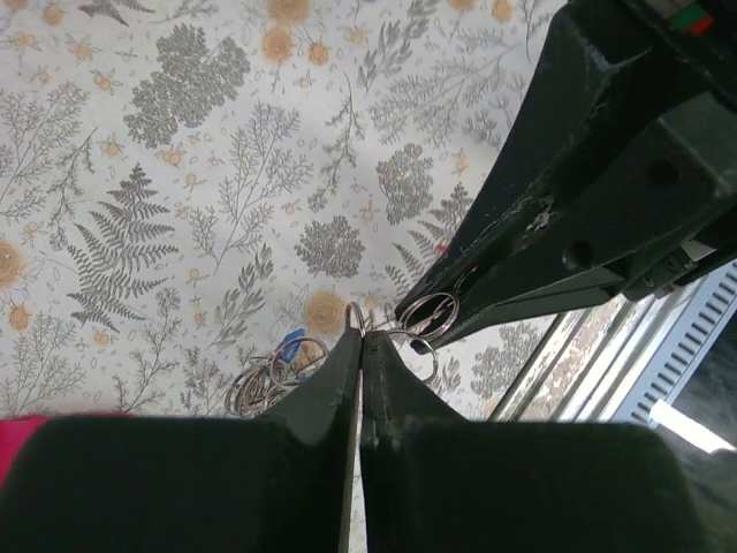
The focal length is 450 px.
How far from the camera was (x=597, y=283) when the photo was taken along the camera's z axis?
0.16m

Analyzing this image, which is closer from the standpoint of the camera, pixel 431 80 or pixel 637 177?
pixel 637 177

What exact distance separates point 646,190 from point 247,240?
14.38 inches

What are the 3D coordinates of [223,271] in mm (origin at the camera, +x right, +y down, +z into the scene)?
(-137, -10, 415)

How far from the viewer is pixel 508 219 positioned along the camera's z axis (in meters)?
0.13

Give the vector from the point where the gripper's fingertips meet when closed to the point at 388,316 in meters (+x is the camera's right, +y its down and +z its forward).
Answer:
(0.020, 0.013, 0.265)

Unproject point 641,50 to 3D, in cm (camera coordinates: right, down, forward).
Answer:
(5.5, -4.7, 9.0)

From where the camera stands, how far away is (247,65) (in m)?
0.41

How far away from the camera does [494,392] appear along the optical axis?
0.41 m

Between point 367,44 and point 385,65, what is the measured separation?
25 millimetres

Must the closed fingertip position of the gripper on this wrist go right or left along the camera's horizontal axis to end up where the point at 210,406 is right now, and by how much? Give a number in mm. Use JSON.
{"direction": "left", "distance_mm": 147}

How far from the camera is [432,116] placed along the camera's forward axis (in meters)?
0.41

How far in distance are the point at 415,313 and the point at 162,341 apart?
0.33 metres

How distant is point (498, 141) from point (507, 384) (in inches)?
8.83

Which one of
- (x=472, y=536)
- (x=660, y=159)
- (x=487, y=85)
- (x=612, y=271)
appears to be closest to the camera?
(x=472, y=536)

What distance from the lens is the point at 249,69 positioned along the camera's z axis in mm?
412

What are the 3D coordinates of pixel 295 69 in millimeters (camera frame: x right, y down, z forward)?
(-70, -196, 411)

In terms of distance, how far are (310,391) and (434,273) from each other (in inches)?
3.20

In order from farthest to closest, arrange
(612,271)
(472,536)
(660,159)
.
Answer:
(612,271), (660,159), (472,536)

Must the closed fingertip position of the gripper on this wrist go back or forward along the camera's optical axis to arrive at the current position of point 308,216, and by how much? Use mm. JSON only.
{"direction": "forward", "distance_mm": 264}

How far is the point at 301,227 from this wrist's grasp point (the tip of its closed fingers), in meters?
0.28

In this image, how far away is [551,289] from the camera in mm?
158

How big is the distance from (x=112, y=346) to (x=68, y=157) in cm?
18.2

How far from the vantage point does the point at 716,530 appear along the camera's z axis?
41.3cm

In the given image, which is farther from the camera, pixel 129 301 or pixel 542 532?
pixel 129 301

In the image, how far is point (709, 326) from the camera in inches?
16.15

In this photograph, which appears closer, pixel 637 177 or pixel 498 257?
pixel 637 177
